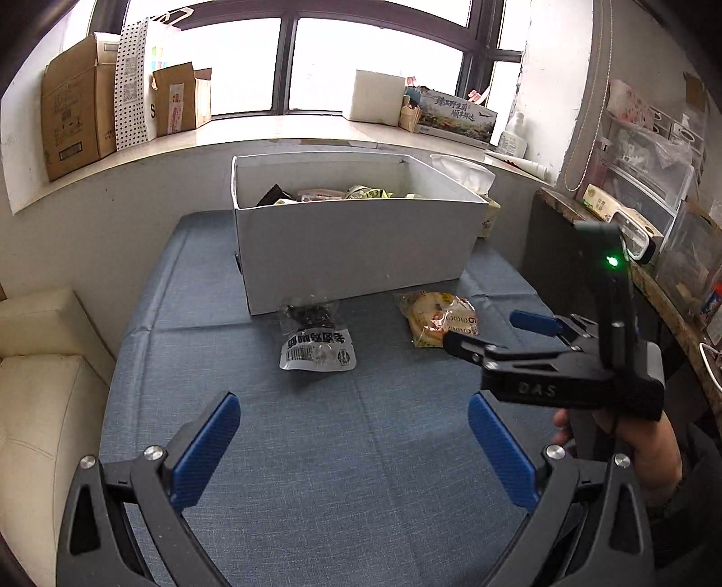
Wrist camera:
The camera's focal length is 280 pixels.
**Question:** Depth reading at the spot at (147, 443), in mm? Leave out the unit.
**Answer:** 162

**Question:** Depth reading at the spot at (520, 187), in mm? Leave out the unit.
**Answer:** 571

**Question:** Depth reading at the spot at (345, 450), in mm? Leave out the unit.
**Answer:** 196

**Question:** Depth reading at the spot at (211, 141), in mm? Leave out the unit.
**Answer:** 387

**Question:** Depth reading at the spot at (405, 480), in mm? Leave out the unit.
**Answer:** 182

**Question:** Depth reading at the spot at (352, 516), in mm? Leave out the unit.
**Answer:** 159

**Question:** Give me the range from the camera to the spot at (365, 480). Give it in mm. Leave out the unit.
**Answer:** 180

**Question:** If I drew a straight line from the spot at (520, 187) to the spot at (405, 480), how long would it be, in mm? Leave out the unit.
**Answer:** 710

